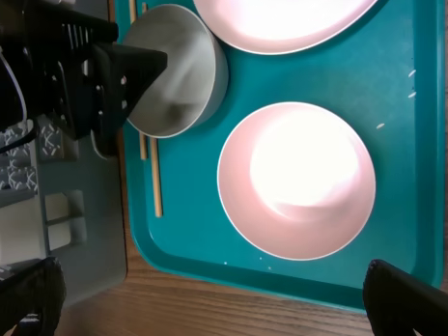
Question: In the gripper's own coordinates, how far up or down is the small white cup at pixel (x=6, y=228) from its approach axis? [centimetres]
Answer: 13 down

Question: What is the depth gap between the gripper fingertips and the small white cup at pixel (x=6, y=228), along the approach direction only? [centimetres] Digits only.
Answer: 19

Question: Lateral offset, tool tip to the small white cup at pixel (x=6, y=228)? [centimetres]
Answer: 22 to the left

